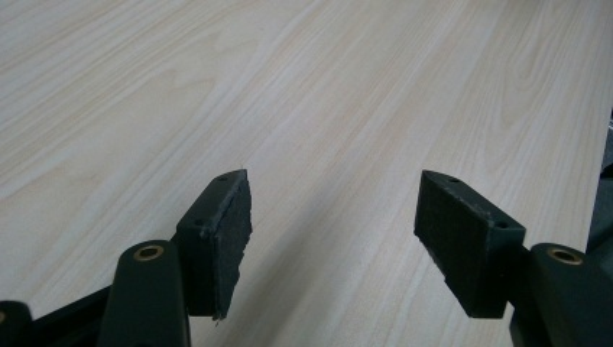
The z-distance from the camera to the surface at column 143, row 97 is 6.8 inches.
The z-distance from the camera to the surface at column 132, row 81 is 7.0 inches.
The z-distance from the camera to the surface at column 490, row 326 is 6.0 inches.
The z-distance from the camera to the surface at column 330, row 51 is 8.3 inches.
